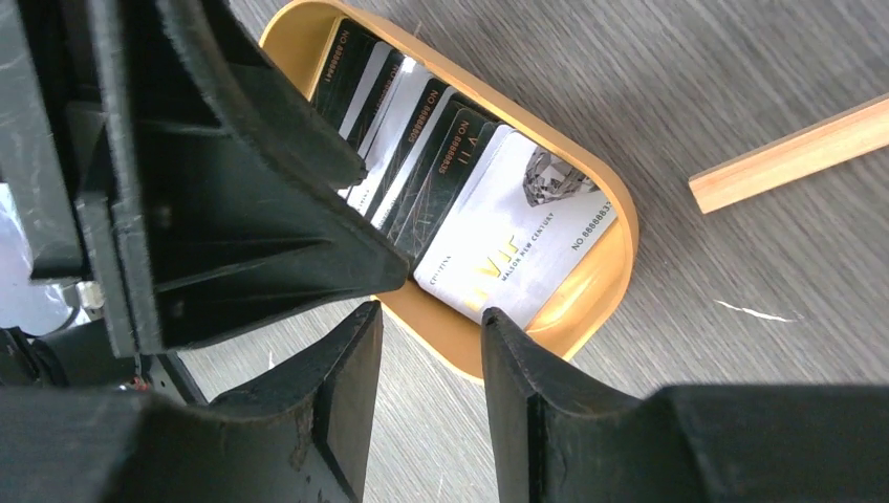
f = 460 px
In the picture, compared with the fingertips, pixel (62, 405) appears lower.
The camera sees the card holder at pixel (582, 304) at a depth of 19 cm.
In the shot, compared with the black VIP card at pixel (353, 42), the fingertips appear lower.
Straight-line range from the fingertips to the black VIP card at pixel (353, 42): 13 cm.
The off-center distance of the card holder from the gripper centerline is 6 cm to the right.
